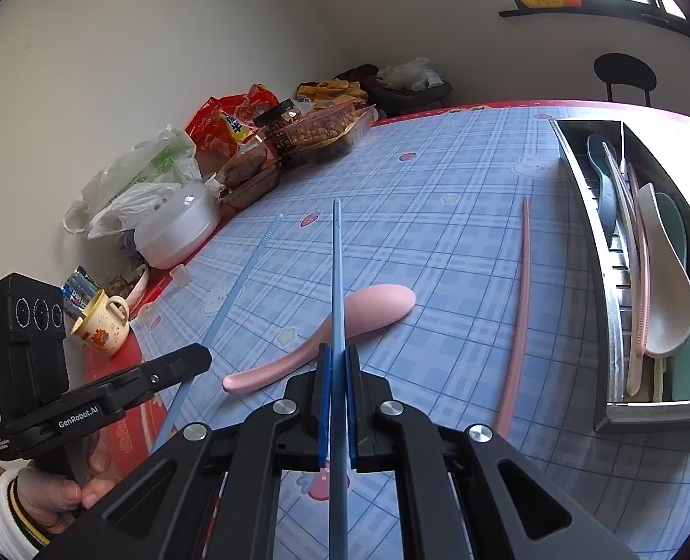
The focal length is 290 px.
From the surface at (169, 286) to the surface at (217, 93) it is six hundred eighty-eight millimetres.
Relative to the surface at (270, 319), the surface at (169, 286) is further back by one hundred eighty-seven millimetres.
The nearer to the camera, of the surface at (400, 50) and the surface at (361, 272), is the surface at (361, 272).
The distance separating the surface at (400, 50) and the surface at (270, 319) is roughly one thousand two hundred sixty-eight millimetres.
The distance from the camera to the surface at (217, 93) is seven hundred twenty-six millimetres.
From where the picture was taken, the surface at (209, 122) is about six hundred fifty-nine millimetres away.
